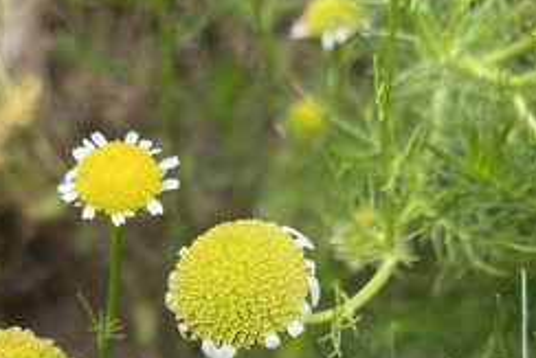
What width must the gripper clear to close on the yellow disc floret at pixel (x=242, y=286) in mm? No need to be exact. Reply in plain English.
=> The real-world width of the yellow disc floret at pixel (x=242, y=286) is close to 10 mm.
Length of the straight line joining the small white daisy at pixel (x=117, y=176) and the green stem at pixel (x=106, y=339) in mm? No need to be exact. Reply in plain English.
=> The Euclidean distance from the small white daisy at pixel (x=117, y=176) to the green stem at pixel (x=106, y=339) measures 12 mm.
